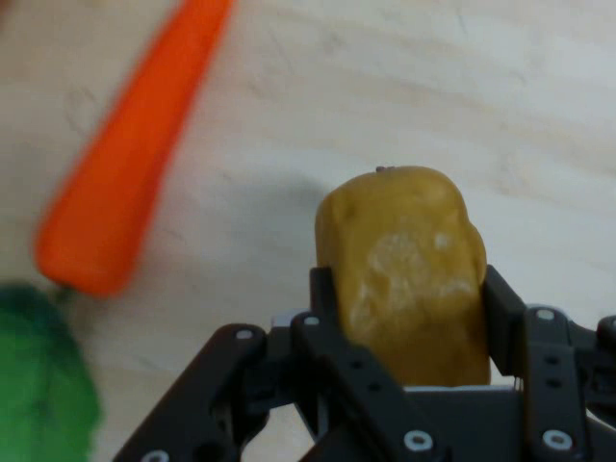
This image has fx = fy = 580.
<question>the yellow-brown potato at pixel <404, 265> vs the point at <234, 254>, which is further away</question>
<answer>The point at <234, 254>.</answer>
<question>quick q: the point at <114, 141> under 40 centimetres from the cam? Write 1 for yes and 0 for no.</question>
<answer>1</answer>
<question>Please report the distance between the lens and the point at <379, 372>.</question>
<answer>About 11.5 centimetres.</answer>
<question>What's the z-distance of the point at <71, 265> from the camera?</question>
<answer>About 24.7 centimetres.</answer>
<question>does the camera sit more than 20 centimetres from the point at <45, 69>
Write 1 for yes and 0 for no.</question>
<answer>1</answer>
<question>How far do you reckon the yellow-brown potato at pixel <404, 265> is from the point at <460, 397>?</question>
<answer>About 5.7 centimetres.</answer>
